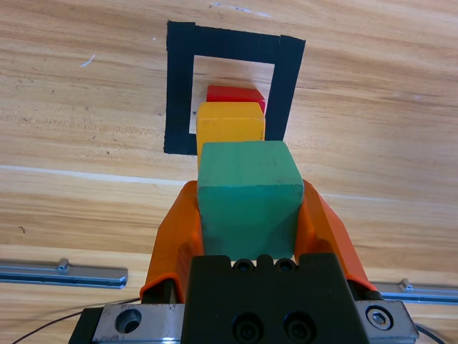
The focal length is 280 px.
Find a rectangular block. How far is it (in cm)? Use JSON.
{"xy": [250, 184], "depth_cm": 10.9}
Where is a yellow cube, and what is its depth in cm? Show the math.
Location: (223, 121)
Edges: (197, 134), (264, 134)
Size in the image = 264 - 197 = 67 px
Real size ~ 3.8 cm
Distance from the camera = focal length * real size / size in the image = 280 * 3.8 / 67 = 15.9 cm
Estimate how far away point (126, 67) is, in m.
0.214
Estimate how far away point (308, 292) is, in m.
0.070
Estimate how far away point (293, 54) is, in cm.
21.5
